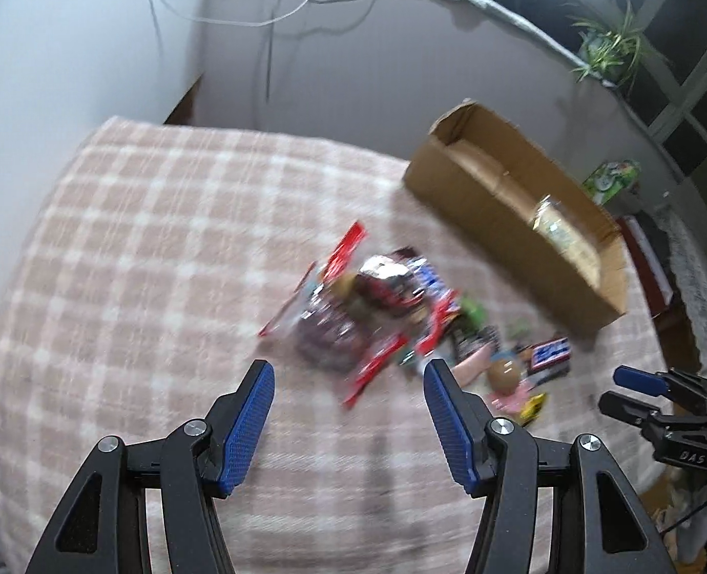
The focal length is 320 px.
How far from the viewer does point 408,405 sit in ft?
0.633

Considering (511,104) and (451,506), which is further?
(511,104)

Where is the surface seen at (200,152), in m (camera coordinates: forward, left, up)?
(0.238, 0.136, 0.120)

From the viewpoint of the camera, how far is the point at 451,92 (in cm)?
58.5

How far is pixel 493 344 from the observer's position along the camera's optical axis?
8.97 inches

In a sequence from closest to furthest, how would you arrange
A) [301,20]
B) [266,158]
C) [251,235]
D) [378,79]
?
[251,235] < [266,158] < [301,20] < [378,79]

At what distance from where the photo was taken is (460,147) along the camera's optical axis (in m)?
0.354

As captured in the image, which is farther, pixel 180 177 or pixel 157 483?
pixel 180 177

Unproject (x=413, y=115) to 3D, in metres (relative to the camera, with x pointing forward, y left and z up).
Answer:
(0.651, -0.140, 0.399)

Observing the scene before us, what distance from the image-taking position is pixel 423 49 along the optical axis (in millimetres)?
497

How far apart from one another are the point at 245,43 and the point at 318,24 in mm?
153

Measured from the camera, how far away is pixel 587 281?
0.217m

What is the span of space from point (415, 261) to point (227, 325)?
0.137 m

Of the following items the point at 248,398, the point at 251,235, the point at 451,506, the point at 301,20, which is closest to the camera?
the point at 248,398

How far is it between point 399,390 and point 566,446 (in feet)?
0.447

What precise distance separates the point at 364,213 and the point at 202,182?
0.453ft

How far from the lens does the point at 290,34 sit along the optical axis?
46.6cm

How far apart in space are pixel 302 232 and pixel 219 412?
16.8 centimetres

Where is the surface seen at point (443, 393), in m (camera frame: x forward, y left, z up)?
(0.093, -0.028, -0.034)

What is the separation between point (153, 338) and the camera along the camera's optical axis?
0.163 metres

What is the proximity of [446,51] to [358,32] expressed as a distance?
186mm

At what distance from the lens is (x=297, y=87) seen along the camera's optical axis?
0.580m

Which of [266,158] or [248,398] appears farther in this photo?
[266,158]
